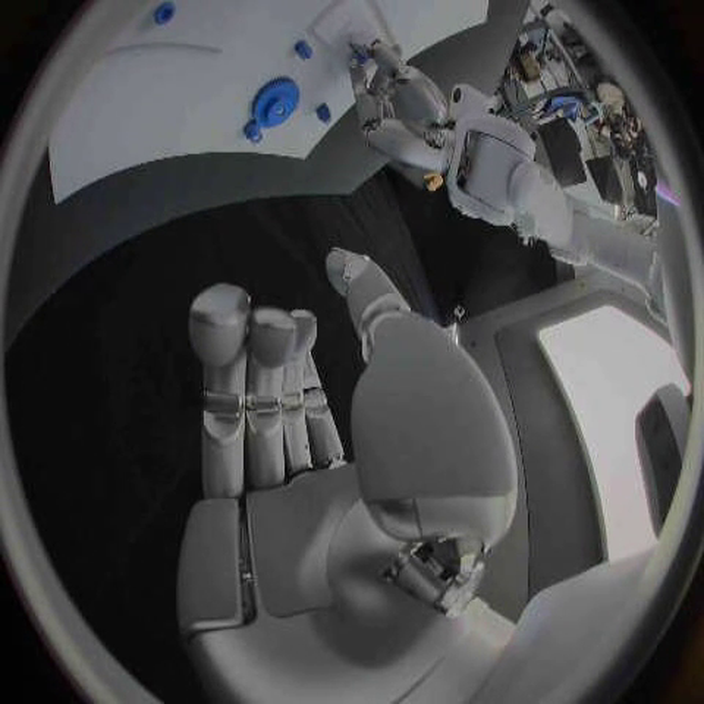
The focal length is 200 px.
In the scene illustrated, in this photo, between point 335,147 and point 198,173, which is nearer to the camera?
point 198,173

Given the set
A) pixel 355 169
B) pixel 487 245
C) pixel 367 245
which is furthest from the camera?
pixel 487 245

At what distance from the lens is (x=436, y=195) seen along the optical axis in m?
2.150

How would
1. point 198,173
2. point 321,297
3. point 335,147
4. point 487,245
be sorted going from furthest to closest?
1. point 487,245
2. point 321,297
3. point 335,147
4. point 198,173

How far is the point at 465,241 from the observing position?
2269 mm

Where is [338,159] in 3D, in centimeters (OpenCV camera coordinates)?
(-1.9, -38.3, 40.1)

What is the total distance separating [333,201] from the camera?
1200 millimetres

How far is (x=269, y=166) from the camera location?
27.8cm

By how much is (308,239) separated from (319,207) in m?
0.254

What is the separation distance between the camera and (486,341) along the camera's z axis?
233.9 centimetres

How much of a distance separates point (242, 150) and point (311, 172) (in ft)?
0.771

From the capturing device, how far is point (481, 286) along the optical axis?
2.451 metres

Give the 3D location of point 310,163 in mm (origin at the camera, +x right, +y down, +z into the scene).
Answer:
(-78, -328, 352)

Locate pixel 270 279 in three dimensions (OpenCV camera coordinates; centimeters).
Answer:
(-30.9, -23.9, 75.6)

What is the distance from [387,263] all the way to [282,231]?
1.188 meters

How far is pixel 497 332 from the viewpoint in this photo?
224.3 cm

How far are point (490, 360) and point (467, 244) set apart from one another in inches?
51.10

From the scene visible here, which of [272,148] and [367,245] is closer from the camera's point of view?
[272,148]

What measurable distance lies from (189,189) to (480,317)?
331.6 centimetres

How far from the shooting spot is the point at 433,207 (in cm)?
224.6

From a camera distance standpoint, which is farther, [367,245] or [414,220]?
[414,220]

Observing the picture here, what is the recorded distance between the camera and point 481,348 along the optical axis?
7.627 feet

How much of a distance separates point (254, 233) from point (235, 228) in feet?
0.286
